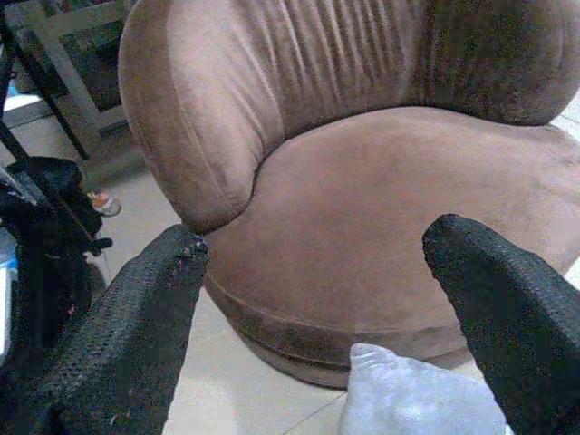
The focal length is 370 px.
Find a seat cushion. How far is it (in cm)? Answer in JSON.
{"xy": [319, 271], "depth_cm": 57.0}
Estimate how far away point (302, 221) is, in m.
0.632
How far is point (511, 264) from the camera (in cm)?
7.4
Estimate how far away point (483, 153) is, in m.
0.704
